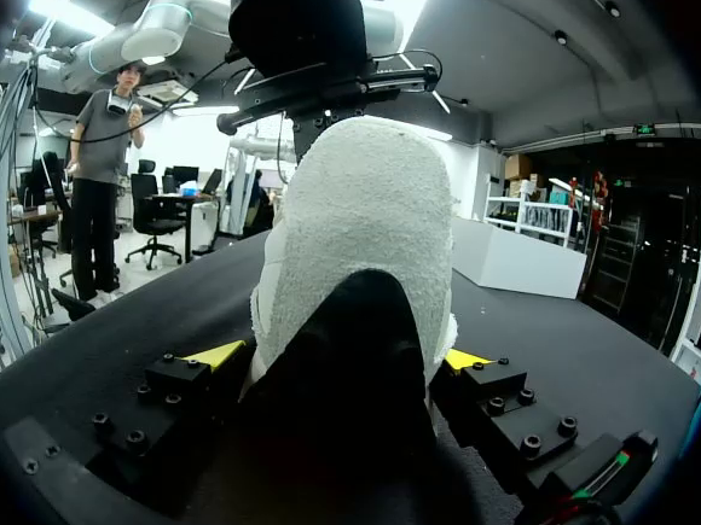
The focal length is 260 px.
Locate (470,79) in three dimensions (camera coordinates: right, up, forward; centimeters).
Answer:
(204.4, 301.4, 307.8)

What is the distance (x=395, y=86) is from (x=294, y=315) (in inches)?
5.80

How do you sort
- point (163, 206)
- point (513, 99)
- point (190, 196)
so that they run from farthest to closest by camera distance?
point (513, 99) → point (163, 206) → point (190, 196)

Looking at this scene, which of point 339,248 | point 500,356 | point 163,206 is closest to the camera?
point 339,248

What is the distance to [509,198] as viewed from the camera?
3.731 m

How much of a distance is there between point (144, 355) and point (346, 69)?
205 mm

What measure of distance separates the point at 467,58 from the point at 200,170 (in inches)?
204.50

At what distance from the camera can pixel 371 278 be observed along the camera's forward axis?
0.069 meters

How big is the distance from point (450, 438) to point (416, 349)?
0.069 m

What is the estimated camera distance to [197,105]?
3772mm

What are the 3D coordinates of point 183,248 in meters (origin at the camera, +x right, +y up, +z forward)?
(-2.010, 0.169, 2.607)

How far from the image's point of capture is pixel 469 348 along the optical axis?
0.182 m

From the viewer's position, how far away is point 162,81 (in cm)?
257.9

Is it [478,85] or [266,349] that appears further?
[478,85]

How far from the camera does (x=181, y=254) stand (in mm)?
2426

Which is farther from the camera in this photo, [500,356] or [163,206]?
[163,206]

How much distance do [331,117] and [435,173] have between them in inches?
3.63

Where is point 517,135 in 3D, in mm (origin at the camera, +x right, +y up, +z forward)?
(3119, 2300, 3536)

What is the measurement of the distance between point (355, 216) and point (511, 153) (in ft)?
18.667

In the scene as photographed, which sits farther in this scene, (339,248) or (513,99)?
(513,99)

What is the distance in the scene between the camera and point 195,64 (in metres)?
2.899

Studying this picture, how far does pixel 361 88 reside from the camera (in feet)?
0.416

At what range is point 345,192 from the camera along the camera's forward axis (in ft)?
0.237
